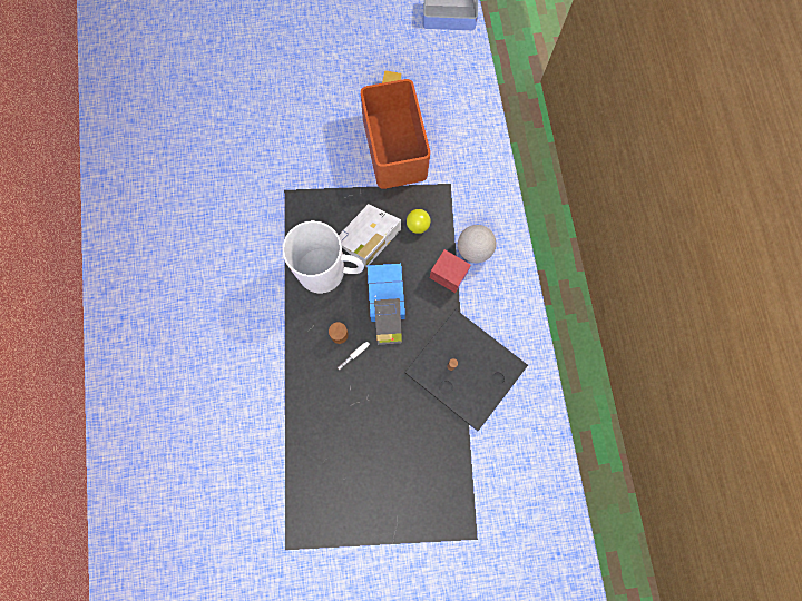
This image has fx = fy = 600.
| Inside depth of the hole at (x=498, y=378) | 0.5 cm |
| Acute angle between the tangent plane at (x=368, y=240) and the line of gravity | 58 degrees |
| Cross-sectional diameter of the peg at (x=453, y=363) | 1.4 cm |
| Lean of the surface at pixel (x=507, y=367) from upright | 89 degrees |
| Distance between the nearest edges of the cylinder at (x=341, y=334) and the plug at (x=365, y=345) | 2.4 cm |
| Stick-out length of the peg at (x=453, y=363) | 3.7 cm |
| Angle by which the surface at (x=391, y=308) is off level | 48 degrees |
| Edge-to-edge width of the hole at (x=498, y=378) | 2.1 cm |
